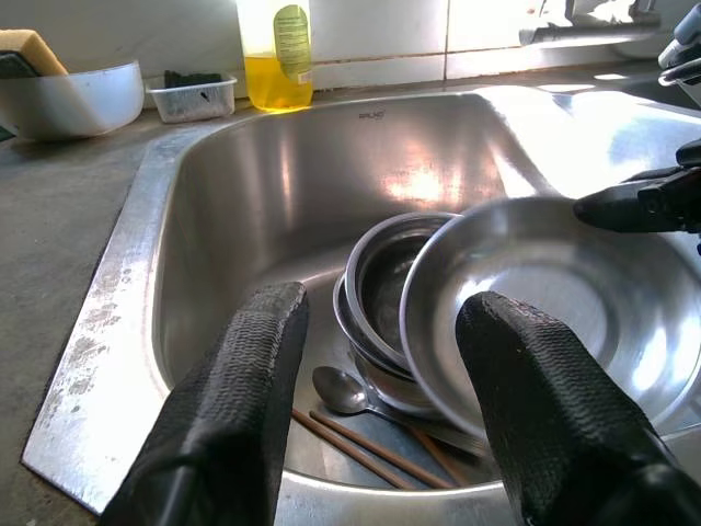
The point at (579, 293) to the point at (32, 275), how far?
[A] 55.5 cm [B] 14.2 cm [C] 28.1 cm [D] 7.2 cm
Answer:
C
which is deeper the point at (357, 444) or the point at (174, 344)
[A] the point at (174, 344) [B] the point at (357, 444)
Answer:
B
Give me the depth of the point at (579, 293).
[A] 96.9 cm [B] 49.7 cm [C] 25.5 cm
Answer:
C
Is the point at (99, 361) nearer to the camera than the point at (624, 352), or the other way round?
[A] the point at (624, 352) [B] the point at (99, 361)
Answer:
B
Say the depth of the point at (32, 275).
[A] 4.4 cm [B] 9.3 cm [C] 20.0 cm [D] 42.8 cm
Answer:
C
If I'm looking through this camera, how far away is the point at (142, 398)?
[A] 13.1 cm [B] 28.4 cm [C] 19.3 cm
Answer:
A
